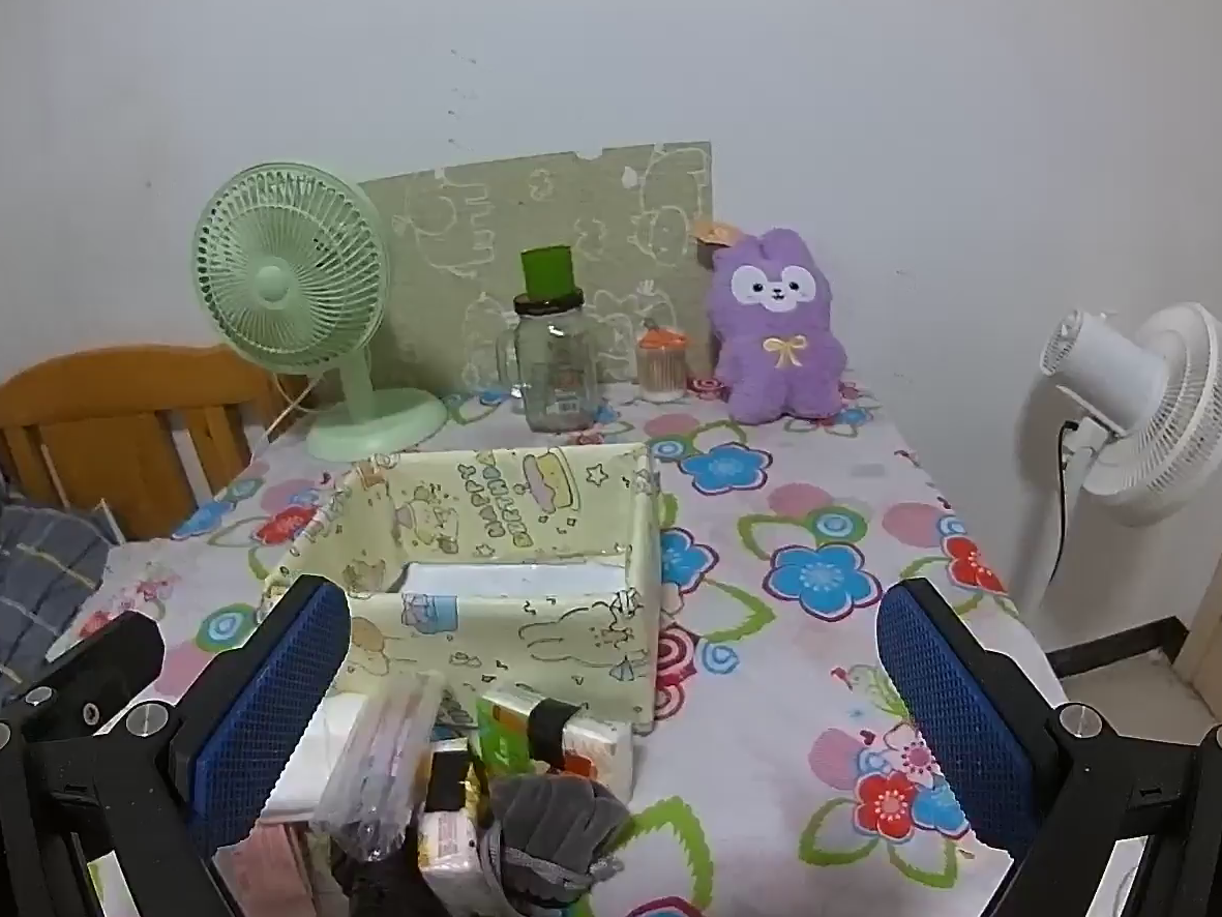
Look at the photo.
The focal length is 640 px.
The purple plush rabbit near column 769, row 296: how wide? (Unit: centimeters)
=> 12.1 cm
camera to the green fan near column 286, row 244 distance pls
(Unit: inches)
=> 20.2 in
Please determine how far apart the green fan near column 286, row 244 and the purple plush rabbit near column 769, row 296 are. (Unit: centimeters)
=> 47.6 cm
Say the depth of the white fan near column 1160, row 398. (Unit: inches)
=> 21.0 in
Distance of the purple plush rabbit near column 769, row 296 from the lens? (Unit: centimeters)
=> 63.8 cm
